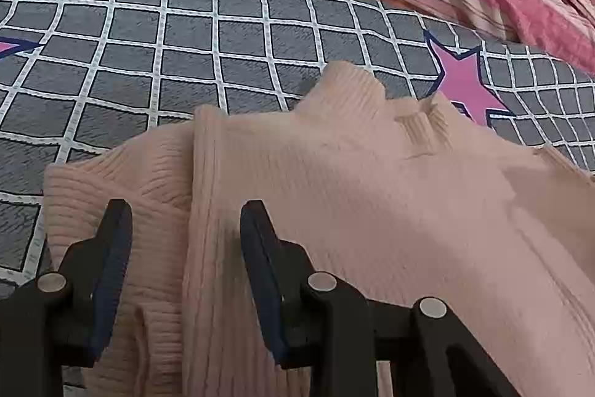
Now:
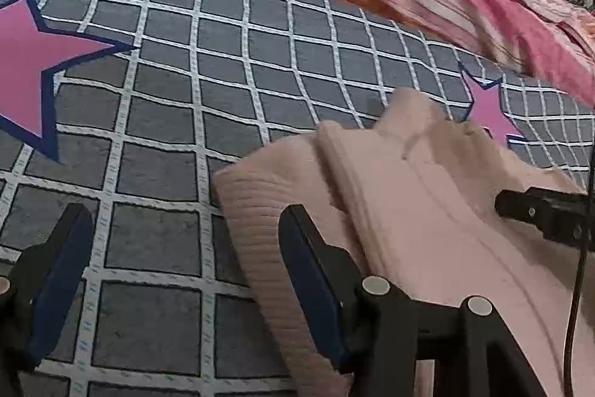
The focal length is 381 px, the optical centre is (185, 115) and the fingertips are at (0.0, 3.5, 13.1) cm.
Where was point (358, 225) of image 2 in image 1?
[195, 218]
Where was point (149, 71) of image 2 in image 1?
[46, 66]
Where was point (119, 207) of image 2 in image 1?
out of view
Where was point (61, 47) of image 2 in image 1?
out of view
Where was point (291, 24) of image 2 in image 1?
[216, 4]
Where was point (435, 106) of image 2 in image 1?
[383, 82]
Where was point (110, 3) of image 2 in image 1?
[29, 4]
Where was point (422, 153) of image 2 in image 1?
[350, 135]
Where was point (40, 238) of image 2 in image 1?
out of view
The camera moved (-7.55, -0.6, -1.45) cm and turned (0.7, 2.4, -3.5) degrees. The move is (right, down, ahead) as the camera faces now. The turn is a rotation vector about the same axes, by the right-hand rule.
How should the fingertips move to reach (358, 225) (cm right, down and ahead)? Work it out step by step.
In image 1: (195, 218)
Lens distortion: too large to triangulate
Depth ≈ 14.3 cm
Right of the camera ≈ 7.2 cm
Down from the camera ≈ 4.6 cm
Offset = (right, down, depth) - fingertips = (7.2, 4.6, 14.3) - (0.0, 3.5, 13.1) = (7.2, 1.1, 1.2) cm
Between the fingers? no
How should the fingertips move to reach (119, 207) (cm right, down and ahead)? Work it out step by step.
In image 1: out of view, so can't triangulate
Depth ≈ 15.6 cm
Right of the camera ≈ -2.8 cm
Down from the camera ≈ 3.9 cm
Offset = (right, down, depth) - fingertips = (-2.8, 3.9, 15.6) - (0.0, 3.5, 13.1) = (-2.8, 0.4, 2.5) cm
Between the fingers? no
